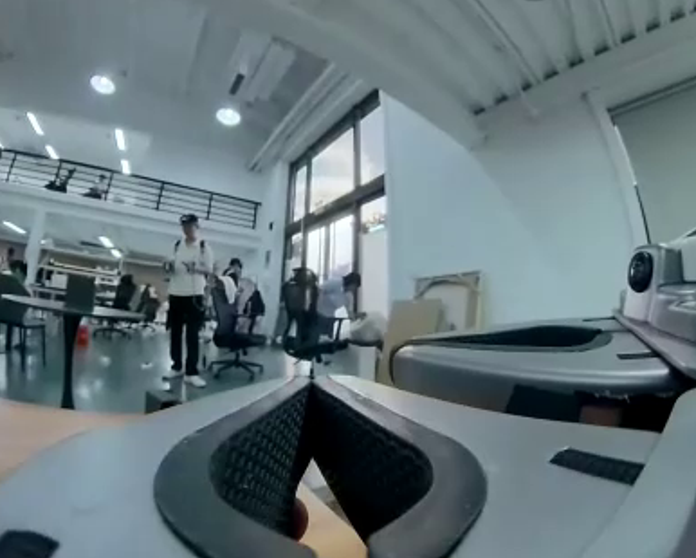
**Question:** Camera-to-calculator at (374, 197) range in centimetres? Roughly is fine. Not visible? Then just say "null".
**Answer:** null

